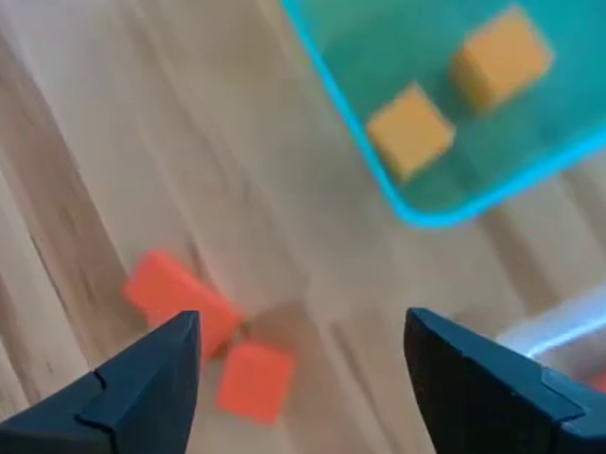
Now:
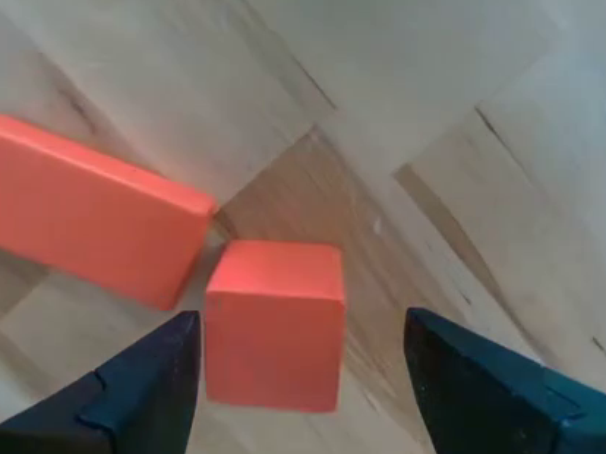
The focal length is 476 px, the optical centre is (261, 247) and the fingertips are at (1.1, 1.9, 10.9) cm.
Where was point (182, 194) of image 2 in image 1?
[229, 308]
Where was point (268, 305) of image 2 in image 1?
[256, 363]
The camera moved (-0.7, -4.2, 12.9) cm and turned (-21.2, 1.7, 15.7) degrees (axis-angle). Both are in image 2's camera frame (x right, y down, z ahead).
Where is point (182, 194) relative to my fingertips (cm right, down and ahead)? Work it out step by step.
In image 1: (229, 308)
Lens distortion: small
Corrected for the turn = (229, 308) rotated by (21.2, -1.7, -15.7) degrees = (208, 140)
Parallax in y = 140 - 194 = -54 px
Pixels from centre = 140 - 247 = -107 px
Depth = (focal length · move down - pixels from centre · move ahead) / parallax = (476 · (-4.2) - (-107) · 12.9) / (-54) = (-1999.2 - (-1380.3)) / (-54) = -618.9 / (-54) = 11.5 cm
Right of the camera = (x - centre x) · depth / focal length = (182 - 261) · 11.5 / 476 = -1.9 cm
Down from the camera = (y - centre y) · depth / focal length = (194 - 247) · 11.5 / 476 = -1.3 cm
From the fingertips = (right, down, depth) - fingertips = (-1.9, -1.3, 11.5) - (1.1, 1.9, 10.9) = (-3.0, -3.2, 0.6) cm
Between the fingers? no
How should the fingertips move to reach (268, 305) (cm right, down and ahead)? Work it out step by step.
In image 1: (256, 363)
Lens distortion: small
Corrected for the turn = (256, 363) rotated by (21.2, -1.7, -15.7) degrees = (249, 185)
Parallax in y = 185 - 305 = -120 px
Pixels from centre = 185 - 247 = -62 px
Depth = (focal length · move down - pixels from centre · move ahead) / parallax = (476 · (-4.2) - (-62) · 12.9) / (-120) = (-1999.2 - (-799.8)) / (-120) = -1199.4 / (-120) = 10.0 cm
Right of the camera = (x - centre x) · depth / focal length = (268 - 261) · 10.0 / 476 = 0.1 cm
Down from the camera = (y - centre y) · depth / focal length = (305 - 247) · 10.0 / 476 = 1.2 cm
From the fingertips = (right, down, depth) - fingertips = (0.1, 1.2, 10.0) - (1.1, 1.9, 10.9) = (-1.0, -0.7, -0.9) cm
Between the fingers? yes
